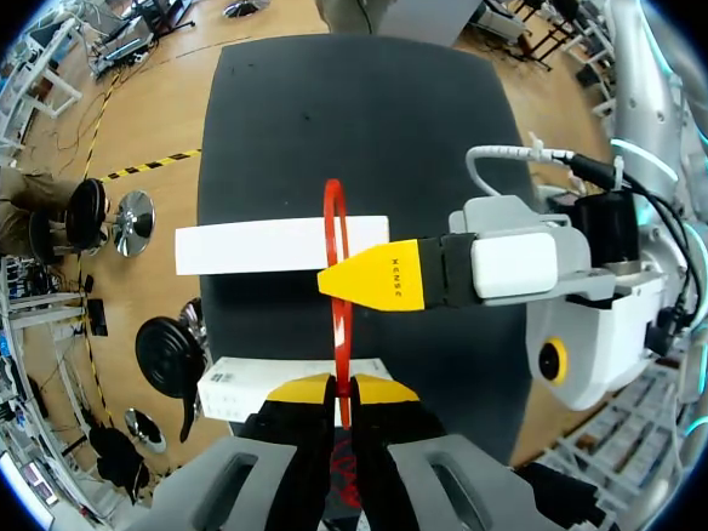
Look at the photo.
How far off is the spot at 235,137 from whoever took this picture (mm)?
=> approximately 385 mm
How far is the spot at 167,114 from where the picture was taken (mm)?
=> approximately 1055 mm
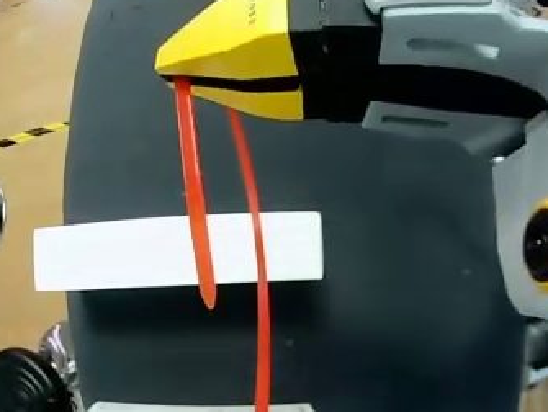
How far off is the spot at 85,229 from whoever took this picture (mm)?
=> approximately 286 mm
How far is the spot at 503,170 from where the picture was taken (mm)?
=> approximately 110 mm
